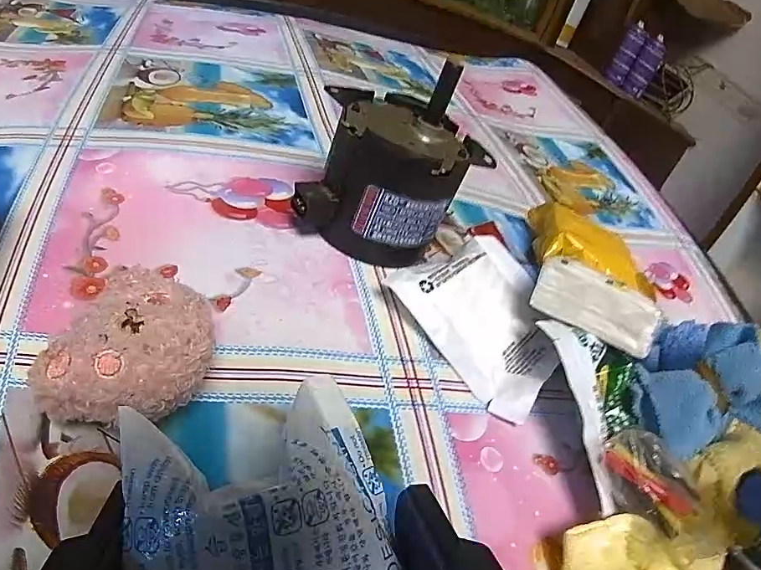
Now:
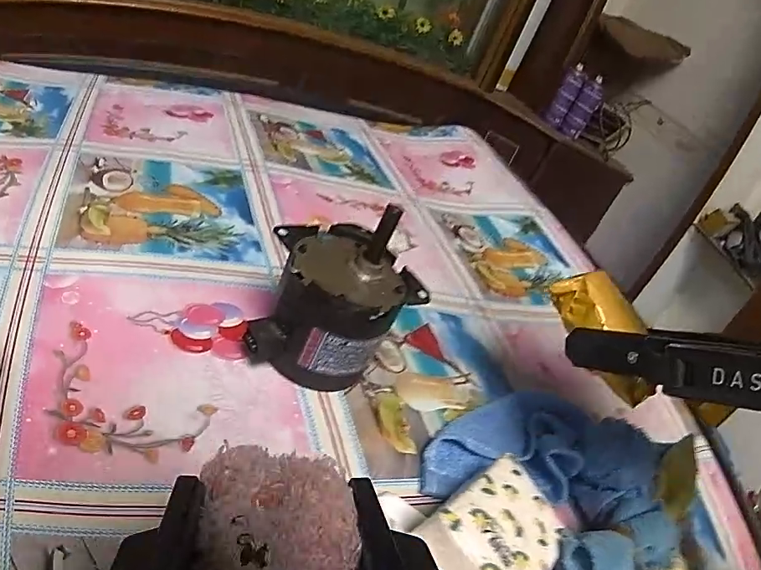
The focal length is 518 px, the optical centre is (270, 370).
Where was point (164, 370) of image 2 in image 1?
[202, 234]
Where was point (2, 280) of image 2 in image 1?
[35, 155]
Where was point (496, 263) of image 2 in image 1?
[562, 180]
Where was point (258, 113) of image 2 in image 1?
[312, 32]
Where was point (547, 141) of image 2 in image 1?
[610, 96]
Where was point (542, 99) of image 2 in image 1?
[604, 56]
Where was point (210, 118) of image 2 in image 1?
[263, 33]
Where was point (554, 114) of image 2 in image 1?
[616, 71]
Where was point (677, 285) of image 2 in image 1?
[741, 251]
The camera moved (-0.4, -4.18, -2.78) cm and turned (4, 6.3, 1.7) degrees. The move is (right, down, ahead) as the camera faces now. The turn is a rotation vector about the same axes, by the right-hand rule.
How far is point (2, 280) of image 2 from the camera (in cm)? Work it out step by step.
In image 1: (35, 155)
Lens distortion: too large to triangulate
Depth ≈ 24.6 cm
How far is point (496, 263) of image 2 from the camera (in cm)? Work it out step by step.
In image 1: (562, 180)
Lens distortion: too large to triangulate
Depth ≈ 41.5 cm
